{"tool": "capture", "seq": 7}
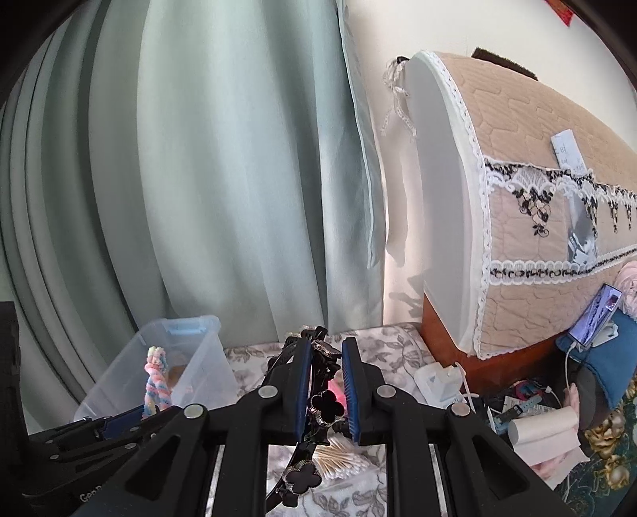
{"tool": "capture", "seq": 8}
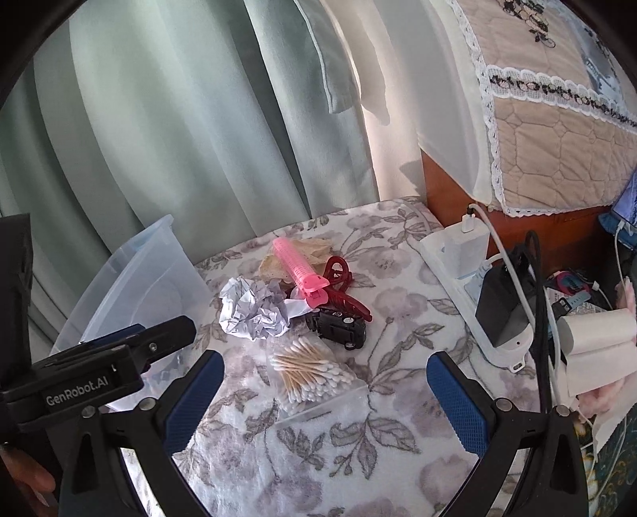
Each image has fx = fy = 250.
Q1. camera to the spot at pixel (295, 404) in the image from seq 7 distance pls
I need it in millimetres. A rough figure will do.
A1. 72 mm

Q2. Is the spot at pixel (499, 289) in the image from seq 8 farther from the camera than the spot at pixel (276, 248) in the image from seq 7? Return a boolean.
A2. false

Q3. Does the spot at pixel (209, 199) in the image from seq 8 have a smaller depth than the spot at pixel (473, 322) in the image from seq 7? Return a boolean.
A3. false

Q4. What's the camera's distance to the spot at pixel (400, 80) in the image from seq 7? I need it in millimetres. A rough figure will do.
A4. 305 mm

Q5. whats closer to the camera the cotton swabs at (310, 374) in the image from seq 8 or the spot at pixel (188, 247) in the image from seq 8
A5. the cotton swabs at (310, 374) in the image from seq 8

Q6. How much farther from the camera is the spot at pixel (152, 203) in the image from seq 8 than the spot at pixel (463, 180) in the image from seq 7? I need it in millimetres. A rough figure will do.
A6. 120 mm

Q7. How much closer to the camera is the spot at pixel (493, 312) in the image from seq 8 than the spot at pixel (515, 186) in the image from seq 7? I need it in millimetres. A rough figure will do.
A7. 76 mm

